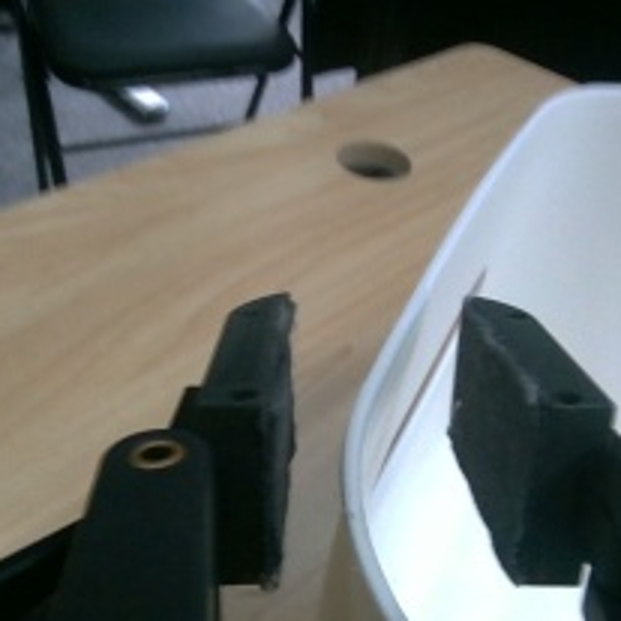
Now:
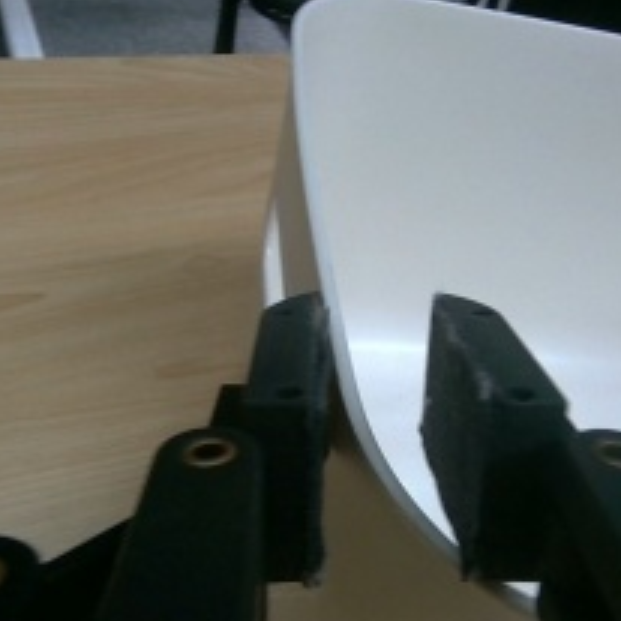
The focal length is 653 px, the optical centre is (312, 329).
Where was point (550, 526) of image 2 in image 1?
on the gripper
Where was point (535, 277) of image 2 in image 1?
hidden
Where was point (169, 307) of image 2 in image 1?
hidden
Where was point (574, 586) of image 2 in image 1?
on the gripper
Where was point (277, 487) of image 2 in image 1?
on the gripper
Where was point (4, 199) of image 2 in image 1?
out of view
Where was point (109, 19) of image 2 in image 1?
out of view
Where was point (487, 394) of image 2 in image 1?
on the gripper
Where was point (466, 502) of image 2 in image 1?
on the gripper
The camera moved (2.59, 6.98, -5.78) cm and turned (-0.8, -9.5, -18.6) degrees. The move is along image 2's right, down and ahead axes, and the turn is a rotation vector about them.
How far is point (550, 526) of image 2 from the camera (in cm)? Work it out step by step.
Same point in image 1: it moves with the camera, so can't triangulate
Depth by eye ≈ 7.4 cm
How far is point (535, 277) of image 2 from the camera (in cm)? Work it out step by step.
Same point in image 1: hidden, so can't triangulate
Depth by eye ≈ 28.3 cm
